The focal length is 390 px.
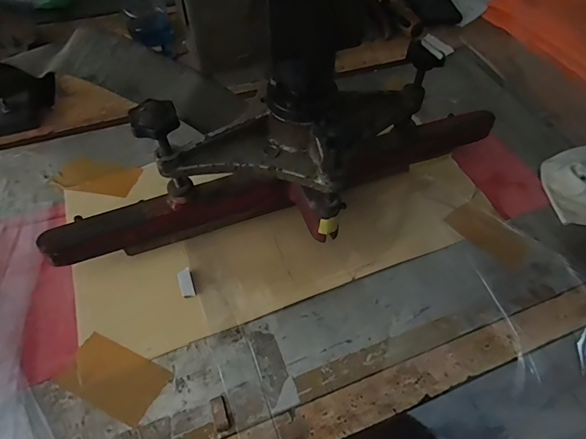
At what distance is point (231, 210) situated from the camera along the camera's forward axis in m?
0.396

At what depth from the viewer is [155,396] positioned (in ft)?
1.092

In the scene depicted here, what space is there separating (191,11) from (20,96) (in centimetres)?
24.9

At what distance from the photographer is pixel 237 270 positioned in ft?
1.293

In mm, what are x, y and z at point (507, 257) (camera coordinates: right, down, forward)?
(224, 40, 398)

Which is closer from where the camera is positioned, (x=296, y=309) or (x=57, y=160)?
(x=296, y=309)

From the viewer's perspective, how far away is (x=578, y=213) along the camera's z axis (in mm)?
437

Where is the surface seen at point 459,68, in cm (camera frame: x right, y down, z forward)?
(26.9, -24.3, 60.7)

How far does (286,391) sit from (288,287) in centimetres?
9.4

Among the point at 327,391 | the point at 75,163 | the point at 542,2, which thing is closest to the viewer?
the point at 327,391

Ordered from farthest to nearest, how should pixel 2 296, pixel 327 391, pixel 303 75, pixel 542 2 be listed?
1. pixel 542 2
2. pixel 2 296
3. pixel 327 391
4. pixel 303 75

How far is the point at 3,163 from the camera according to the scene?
47.9cm

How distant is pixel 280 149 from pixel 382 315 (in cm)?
18.3

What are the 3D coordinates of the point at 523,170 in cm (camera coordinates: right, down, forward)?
(29.3, -6.3, 48.1)

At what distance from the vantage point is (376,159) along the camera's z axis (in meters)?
0.432

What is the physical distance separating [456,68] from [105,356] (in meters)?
0.616

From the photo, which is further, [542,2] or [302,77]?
[542,2]

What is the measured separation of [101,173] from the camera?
474 mm

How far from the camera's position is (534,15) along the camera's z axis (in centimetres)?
61.8

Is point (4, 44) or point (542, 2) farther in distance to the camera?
point (542, 2)

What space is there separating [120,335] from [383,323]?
0.794ft

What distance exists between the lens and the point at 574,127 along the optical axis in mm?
516

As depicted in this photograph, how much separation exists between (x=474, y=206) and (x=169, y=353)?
1.141 ft
